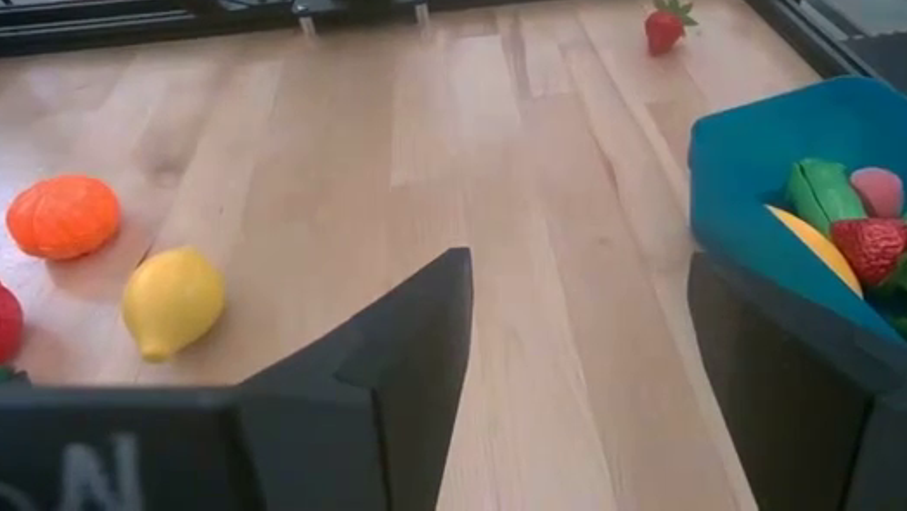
planar end effector move to the strawberry at <665, 23>: 0.102 meters to the right; 0.026 meters up
the blue tupperware at <847, 120> sideways distance from gripper: 0.179 meters to the right
